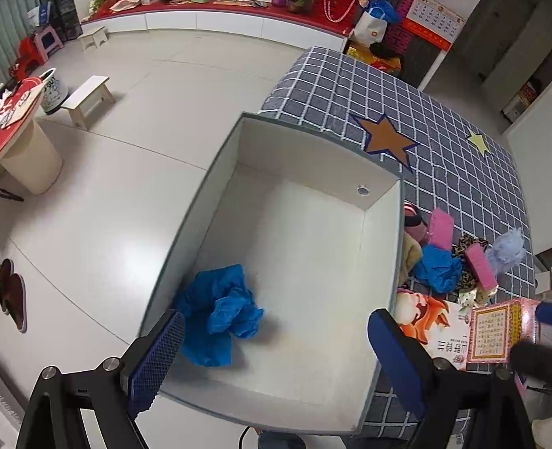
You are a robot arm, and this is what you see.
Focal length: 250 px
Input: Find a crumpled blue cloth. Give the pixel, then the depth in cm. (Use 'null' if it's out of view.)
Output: <218, 312>, 21.6 cm
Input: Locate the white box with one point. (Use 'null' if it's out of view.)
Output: <383, 292>
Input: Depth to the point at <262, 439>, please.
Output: approximately 52.5 cm
